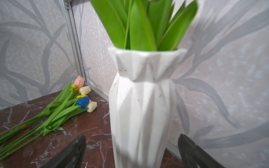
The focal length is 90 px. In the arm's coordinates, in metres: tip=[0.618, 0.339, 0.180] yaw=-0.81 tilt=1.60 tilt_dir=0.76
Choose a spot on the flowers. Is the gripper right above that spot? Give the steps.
Flowers: pixel (65, 104)
Going straight down, the gripper lands at: (130, 138)
Error right in the picture: about -0.215 m
Error up in the picture: about 0.203 m
Picture right, in the arm's axes = (cos(yaw), sin(yaw)) = (cos(-0.81), sin(-0.81)) = (0.689, -0.724)
Picture up, in the arm's axes = (-sin(yaw), cos(yaw)) = (0.724, 0.689)
Move = error right * picture right + error up * picture up = -0.215 * (0.689, -0.724) + 0.203 * (0.724, 0.689) = (-0.001, 0.296) m
New position = tip + move = (0.618, 0.339) + (-0.001, 0.296) = (0.617, 0.635) m
Distance to move = sqrt((-0.001)^2 + 0.296^2) = 0.296 m
Lined up (within 0.02 m)? 0.296 >= 0.02, so no
